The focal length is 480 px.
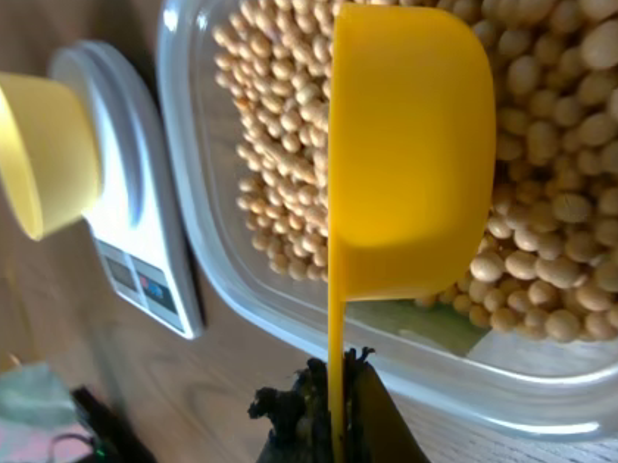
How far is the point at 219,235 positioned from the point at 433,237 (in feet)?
0.333

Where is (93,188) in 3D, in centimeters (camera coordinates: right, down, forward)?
(-15.0, -3.0, 33.7)

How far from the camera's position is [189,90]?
0.546ft

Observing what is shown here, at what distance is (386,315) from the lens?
0.135m

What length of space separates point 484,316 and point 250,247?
0.090m

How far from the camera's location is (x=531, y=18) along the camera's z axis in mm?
94

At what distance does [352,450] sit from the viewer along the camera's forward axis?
6.6 centimetres

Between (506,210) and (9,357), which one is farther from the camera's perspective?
(9,357)

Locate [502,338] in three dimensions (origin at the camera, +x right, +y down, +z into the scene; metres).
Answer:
(0.046, 0.026, 0.112)

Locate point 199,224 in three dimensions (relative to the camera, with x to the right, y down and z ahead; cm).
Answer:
(-4.0, -0.3, 17.7)

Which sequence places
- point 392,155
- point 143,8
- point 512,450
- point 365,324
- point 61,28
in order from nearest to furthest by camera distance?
point 392,155 → point 365,324 → point 512,450 → point 143,8 → point 61,28

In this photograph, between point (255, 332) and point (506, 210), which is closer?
point (506, 210)

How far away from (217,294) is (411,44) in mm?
278

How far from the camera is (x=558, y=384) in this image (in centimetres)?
9.3

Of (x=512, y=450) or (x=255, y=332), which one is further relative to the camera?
(x=255, y=332)

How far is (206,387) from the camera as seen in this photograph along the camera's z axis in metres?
0.404

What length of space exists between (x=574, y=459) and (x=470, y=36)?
0.156 metres

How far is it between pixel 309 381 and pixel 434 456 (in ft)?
0.539

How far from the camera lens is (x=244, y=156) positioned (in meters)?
0.176

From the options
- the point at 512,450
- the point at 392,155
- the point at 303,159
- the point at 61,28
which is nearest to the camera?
the point at 392,155

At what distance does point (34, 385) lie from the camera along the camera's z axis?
1107 millimetres

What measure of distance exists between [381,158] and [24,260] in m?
0.960

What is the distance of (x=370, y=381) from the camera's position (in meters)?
0.081
